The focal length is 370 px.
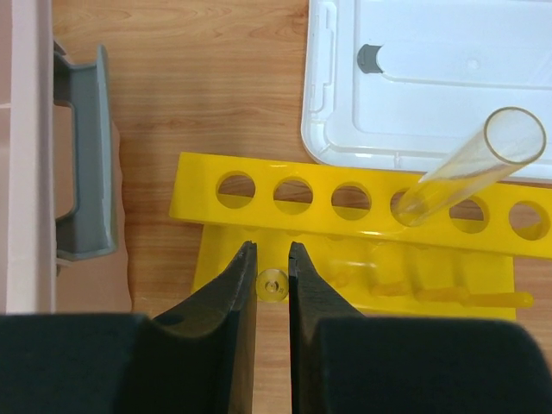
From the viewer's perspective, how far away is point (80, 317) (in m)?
0.035

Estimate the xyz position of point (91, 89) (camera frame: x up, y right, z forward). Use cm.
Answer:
(6.0, -9.4, 19.1)

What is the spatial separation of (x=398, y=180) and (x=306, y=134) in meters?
0.120

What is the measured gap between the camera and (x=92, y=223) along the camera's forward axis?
0.174 metres

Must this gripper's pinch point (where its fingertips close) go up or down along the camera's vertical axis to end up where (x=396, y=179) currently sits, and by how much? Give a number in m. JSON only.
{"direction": "up", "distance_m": 0.033}

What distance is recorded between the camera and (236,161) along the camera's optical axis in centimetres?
20.9

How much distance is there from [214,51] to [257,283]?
0.274 metres

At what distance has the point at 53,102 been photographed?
18.4 cm

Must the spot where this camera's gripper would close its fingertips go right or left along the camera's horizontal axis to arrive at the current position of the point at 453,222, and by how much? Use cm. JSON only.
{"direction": "right", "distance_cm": 9.6}

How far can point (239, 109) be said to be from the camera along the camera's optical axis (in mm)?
319

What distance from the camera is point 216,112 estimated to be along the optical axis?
0.320 m

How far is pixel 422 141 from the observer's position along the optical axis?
0.984ft

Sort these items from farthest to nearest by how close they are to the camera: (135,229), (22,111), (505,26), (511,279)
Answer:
(505,26), (135,229), (511,279), (22,111)

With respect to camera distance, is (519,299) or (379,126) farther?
(379,126)

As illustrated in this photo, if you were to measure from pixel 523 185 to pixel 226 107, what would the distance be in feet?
0.835

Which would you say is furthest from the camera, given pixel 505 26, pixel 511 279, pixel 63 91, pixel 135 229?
pixel 505 26

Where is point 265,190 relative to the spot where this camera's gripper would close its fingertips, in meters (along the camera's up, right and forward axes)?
(0.028, -0.006, 0.054)

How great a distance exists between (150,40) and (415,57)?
0.240 meters

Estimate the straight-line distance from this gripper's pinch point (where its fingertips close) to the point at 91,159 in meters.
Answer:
0.105

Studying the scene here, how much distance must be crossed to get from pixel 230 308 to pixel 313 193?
0.126 meters

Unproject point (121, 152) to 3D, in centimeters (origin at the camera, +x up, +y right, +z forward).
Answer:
(4.6, -12.9, 31.3)

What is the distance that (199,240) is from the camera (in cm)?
29.1

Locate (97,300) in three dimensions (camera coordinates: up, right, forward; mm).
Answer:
(-55, -106, 223)

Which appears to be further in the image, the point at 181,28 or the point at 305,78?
the point at 181,28

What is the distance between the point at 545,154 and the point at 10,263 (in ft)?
1.175

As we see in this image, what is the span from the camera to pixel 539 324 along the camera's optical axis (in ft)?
0.858

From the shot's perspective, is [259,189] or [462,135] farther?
[462,135]
